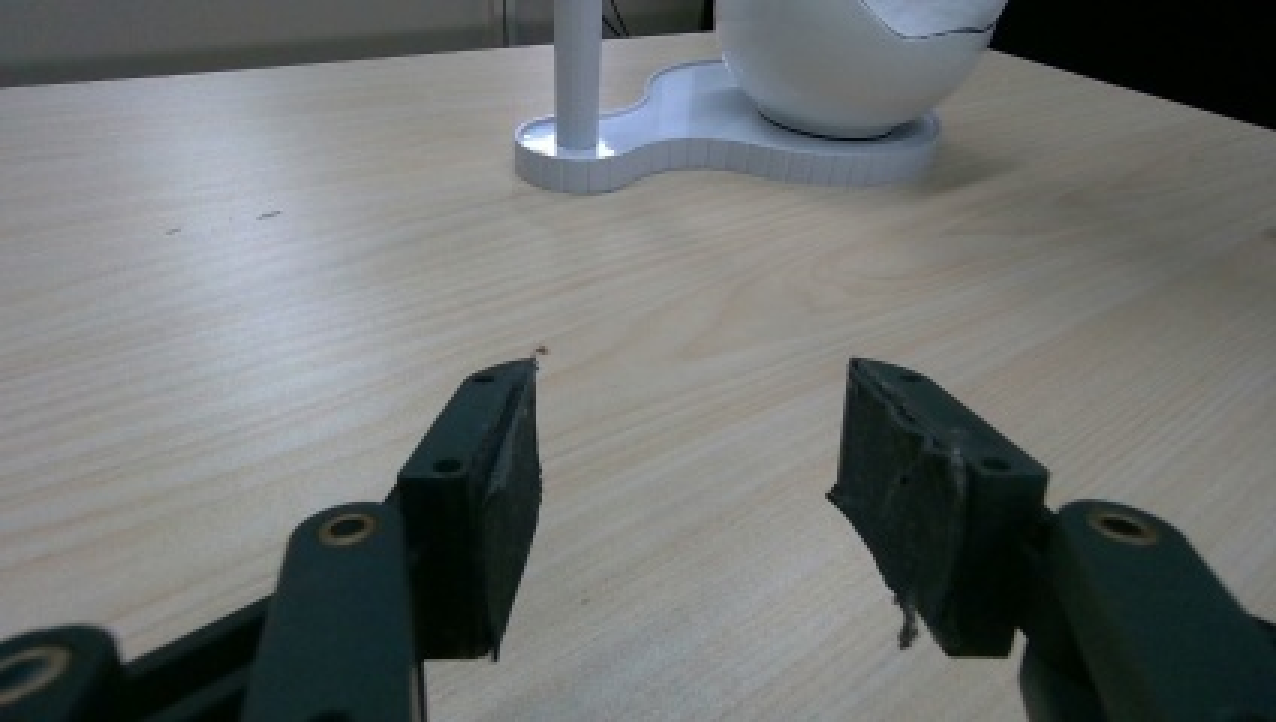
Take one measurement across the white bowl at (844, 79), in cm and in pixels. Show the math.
Real size ≈ 11.4 cm
Edge pixels: (729, 69), (973, 69)
Size in the image = 973 − 729 = 244 px
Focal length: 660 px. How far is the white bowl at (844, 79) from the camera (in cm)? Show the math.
Distance = focal length × real size / size in the image = 660 × 11.4 / 244 = 30.8 cm
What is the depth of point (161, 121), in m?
0.320
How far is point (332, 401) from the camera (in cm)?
17.9
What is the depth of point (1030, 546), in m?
0.070
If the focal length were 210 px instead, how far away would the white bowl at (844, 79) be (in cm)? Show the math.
Distance = focal length × real size / size in the image = 210 × 11.4 / 244 = 9.8 cm
